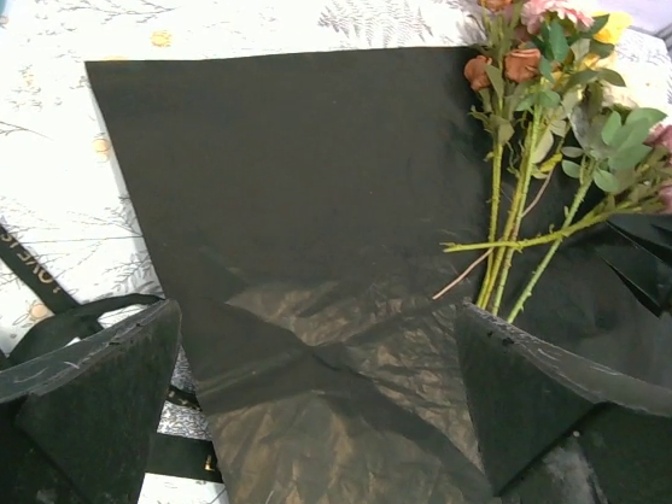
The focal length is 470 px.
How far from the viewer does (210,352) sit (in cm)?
32.2

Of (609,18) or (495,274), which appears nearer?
(495,274)

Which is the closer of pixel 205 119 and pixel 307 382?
pixel 307 382

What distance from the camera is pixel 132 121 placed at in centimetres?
35.5

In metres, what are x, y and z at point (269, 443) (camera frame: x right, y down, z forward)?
(-0.046, 0.133, 0.326)

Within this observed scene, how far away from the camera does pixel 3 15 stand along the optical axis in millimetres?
347

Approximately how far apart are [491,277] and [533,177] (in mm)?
162

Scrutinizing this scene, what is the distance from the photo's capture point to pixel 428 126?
1.658 ft

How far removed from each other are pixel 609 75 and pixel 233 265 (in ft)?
1.656

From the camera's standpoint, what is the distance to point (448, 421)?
40.6 centimetres

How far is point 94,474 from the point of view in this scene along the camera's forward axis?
93 mm

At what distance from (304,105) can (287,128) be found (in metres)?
0.034

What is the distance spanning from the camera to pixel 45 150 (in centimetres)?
33.0

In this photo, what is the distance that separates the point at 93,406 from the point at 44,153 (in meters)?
0.304

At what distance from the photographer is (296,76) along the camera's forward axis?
44.8 cm

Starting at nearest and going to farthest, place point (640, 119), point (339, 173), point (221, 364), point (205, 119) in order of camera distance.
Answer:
point (221, 364)
point (205, 119)
point (339, 173)
point (640, 119)

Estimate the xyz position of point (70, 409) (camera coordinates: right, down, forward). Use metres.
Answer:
(-0.048, 0.029, 0.083)

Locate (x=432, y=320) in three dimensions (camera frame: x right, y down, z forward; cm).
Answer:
(8.7, 6.2, 43.1)

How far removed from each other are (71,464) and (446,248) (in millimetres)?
410

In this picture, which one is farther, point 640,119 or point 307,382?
point 640,119

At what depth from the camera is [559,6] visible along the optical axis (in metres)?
0.543

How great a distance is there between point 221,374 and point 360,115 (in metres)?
0.284

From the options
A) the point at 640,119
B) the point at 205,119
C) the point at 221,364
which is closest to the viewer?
the point at 221,364
